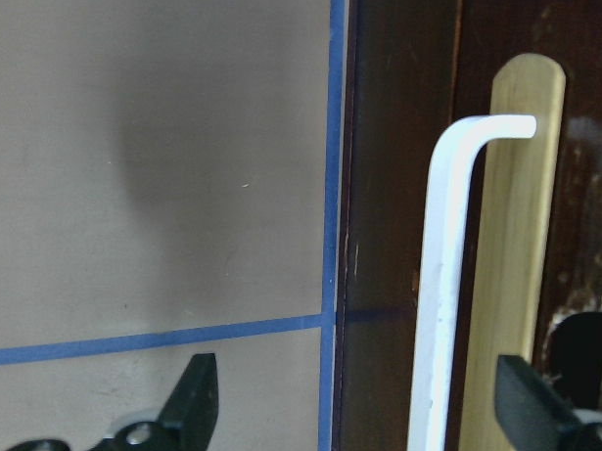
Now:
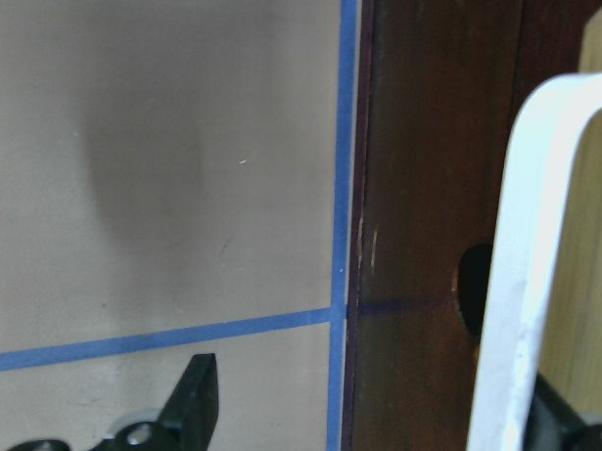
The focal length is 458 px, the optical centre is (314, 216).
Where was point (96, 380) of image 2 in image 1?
[116, 372]
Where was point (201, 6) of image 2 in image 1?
[213, 58]
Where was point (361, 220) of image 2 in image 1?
[347, 236]
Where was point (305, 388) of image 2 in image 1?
[299, 388]
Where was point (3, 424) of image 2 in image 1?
[36, 408]
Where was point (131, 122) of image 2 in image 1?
[154, 152]
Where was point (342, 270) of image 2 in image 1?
[331, 280]
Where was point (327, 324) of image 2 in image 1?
[318, 329]
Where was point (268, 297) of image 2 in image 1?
[267, 303]
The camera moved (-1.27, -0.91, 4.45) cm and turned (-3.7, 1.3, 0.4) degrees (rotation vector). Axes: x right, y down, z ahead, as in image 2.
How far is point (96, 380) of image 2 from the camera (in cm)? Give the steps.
In image 1: (116, 372)
Lens distortion: small
With the camera's turn undone = (116, 372) rotated by (3.7, -1.3, -0.4) degrees = (109, 342)
Parallax in y = 342 - 380 = -38 px
Pixels from centre = 342 - 216 = 126 px
Depth = (focal length × move down - pixels from centre × move ahead) / parallax = (458 × (-0.91) - 126 × 4.45) / (-38) = (-416.78 - 560.7) / (-38) = -977.48 / (-38) = 25.7 cm
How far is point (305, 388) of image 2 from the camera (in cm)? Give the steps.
In image 1: (299, 388)
Lens distortion: small
With the camera's turn undone = (299, 388) rotated by (3.7, -1.3, -0.4) degrees = (290, 355)
Parallax in y = 355 - 388 = -33 px
Pixels from centre = 355 - 216 = 139 px
Depth = (focal length × move down - pixels from centre × move ahead) / parallax = (458 × (-0.91) - 139 × 4.45) / (-33) = (-416.78 - 618.55) / (-33) = -1035.33 / (-33) = 31.4 cm
